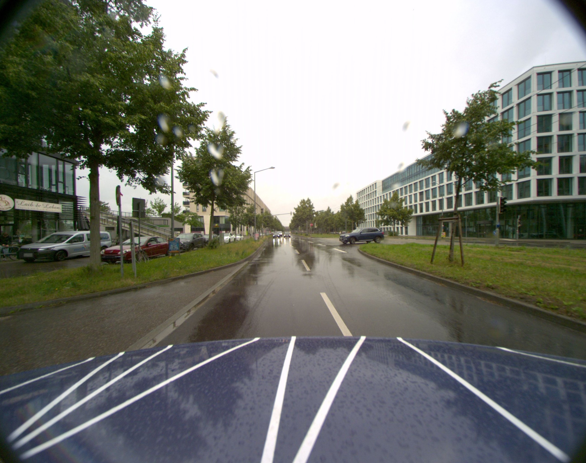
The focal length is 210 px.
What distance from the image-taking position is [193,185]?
52.1ft

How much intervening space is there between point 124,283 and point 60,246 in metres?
10.5

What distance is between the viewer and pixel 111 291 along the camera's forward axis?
18.3 feet

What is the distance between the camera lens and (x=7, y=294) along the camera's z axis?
581 cm

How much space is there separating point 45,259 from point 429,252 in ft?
76.8

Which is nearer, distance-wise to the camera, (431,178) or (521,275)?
(521,275)

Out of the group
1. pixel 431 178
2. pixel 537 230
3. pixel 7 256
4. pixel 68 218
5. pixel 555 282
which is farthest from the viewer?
pixel 431 178

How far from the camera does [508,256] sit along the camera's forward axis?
11.7 metres

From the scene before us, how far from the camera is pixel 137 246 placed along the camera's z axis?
955cm

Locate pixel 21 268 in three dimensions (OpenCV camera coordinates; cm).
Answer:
(-1384, 178, 1044)

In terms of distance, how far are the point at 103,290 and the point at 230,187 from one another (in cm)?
1034

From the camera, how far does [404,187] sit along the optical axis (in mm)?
70918

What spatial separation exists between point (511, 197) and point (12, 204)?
62692mm

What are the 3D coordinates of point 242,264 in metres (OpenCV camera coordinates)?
(-2.62, 1.55, 10.37)

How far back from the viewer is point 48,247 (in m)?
11.9

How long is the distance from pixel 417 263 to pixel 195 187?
1624 cm

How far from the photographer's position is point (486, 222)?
4300cm

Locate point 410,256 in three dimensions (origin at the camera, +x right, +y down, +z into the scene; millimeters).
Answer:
(6605, 1264, 11692)

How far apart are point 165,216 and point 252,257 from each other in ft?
209

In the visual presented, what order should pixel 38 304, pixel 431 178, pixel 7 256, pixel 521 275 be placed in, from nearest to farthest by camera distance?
1. pixel 38 304
2. pixel 521 275
3. pixel 7 256
4. pixel 431 178

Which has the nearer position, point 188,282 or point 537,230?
point 188,282

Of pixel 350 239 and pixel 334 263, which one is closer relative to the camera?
pixel 334 263

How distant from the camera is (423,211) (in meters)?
61.7
